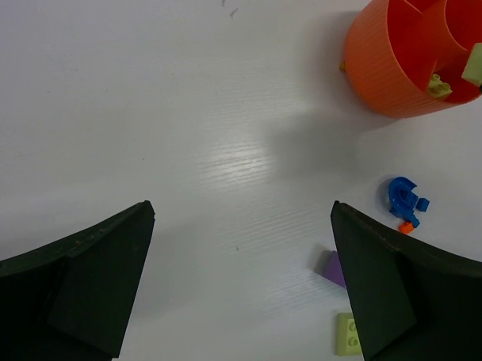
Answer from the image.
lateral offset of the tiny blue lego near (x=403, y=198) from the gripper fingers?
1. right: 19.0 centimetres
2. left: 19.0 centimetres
1
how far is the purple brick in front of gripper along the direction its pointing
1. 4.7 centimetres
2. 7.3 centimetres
1
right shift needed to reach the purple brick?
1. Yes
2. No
1
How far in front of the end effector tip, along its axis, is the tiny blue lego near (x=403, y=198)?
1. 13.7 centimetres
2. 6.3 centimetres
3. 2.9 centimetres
1
